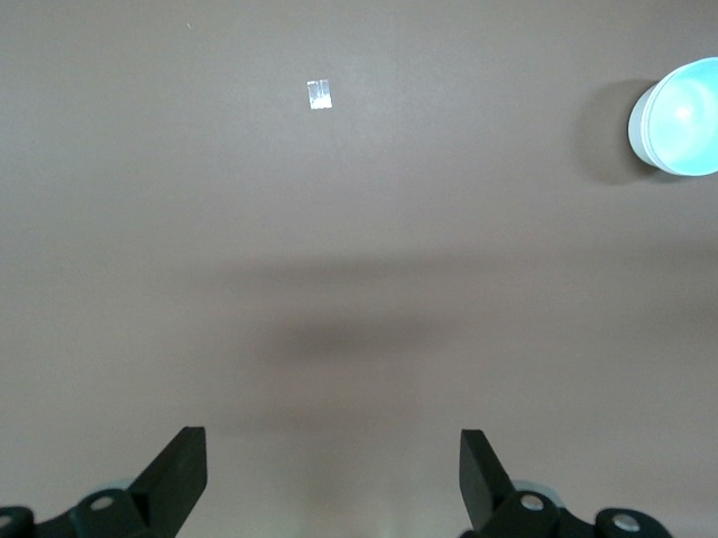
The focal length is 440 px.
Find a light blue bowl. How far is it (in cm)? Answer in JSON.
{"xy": [674, 117], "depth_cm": 50.2}
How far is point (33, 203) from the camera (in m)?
0.52
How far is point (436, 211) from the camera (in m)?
0.53
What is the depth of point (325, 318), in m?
0.56
